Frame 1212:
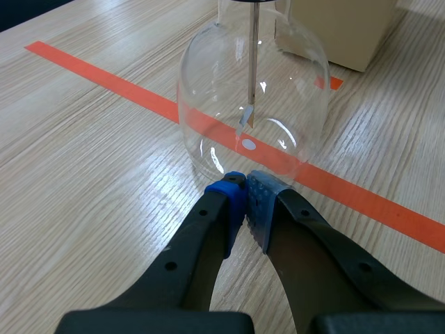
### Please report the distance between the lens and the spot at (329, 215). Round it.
18 centimetres

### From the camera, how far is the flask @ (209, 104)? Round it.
15 centimetres

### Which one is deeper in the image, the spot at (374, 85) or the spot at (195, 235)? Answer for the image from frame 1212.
the spot at (374, 85)

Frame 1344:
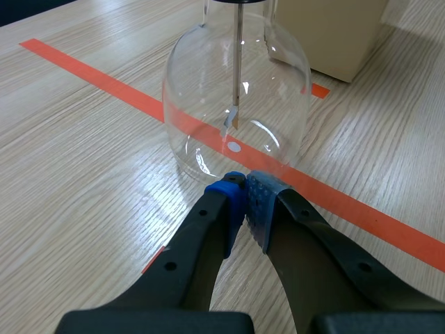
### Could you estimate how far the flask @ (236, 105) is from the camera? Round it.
15 centimetres

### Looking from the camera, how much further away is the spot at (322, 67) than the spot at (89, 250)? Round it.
11 centimetres

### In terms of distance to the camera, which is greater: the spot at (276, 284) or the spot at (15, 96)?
the spot at (15, 96)

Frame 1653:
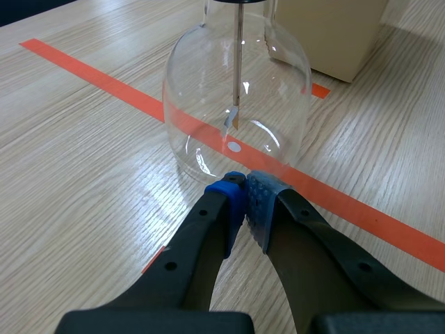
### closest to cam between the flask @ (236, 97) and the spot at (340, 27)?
the flask @ (236, 97)

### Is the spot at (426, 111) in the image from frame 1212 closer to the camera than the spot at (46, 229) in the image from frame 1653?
nope

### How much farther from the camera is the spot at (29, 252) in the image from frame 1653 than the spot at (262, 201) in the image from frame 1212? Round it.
3 centimetres

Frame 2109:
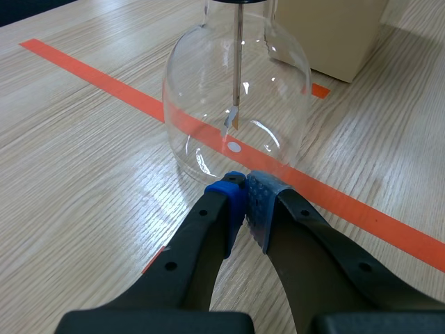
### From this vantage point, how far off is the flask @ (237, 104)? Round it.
15 centimetres

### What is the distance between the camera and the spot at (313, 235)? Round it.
9 centimetres

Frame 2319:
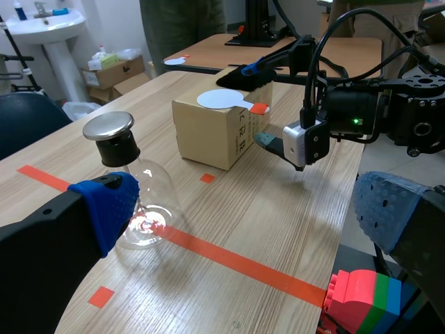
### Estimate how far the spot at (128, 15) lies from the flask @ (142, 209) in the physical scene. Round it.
245 centimetres

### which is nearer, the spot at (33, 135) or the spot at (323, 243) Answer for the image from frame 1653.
the spot at (323, 243)

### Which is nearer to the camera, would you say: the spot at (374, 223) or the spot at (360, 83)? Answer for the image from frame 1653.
the spot at (374, 223)

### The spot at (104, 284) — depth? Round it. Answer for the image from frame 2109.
15 centimetres

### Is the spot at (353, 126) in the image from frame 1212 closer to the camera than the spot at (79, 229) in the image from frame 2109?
nope

